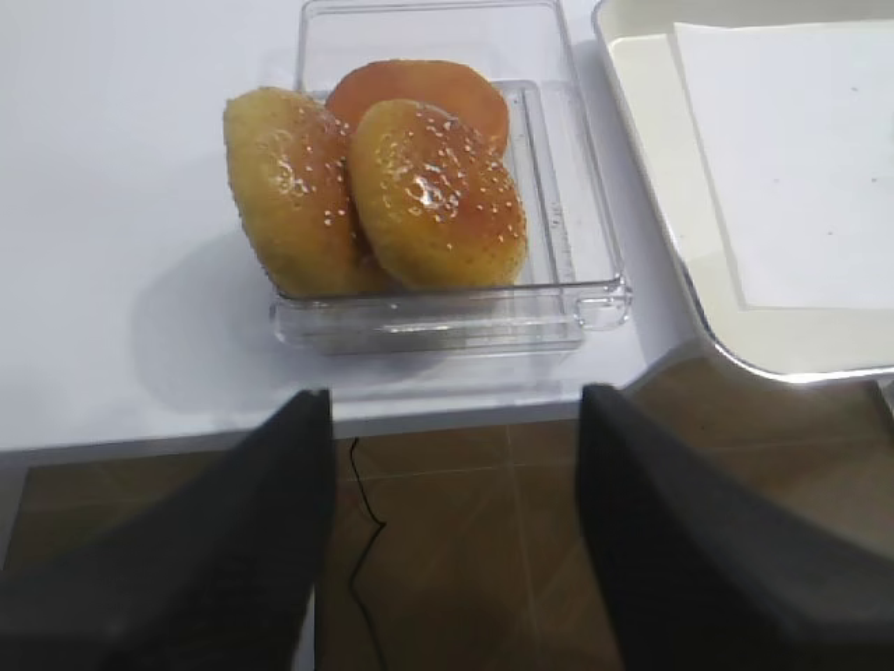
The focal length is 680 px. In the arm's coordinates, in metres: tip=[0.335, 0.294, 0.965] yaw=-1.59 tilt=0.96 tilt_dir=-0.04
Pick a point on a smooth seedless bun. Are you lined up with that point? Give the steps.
Smooth seedless bun: at (418, 87)
Spot straight below the gripper: (439, 609)
Offset right in the picture ≈ -0.010 m
Offset up in the picture ≈ 0.247 m
Picture right, in the arm's axes = (cos(yaw), sin(yaw)) = (cos(-1.59), sin(-1.59)) = (-0.019, -1.000)
Picture up, in the arm's axes = (-sin(yaw), cos(yaw)) = (1.000, -0.019)
Move = offset right × picture right + offset up × picture up = -0.010 × (-0.019, -1.000) + 0.247 × (1.000, -0.019) = (0.247, 0.005) m
Target = tip + move = (0.335, 0.294) + (0.247, 0.005) = (0.582, 0.299) m
Length of the move = √(0.247² + 0.005²) = 0.247 m
Lined up (within 0.02 m)? 0.247 ≥ 0.02, so no
